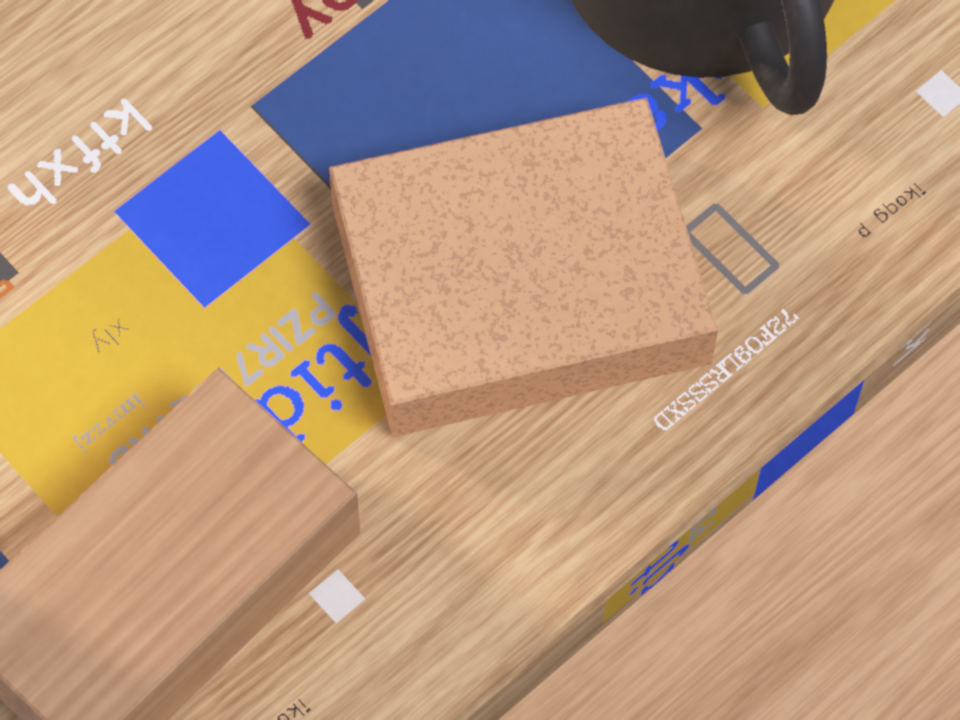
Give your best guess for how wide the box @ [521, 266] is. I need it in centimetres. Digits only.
9.1
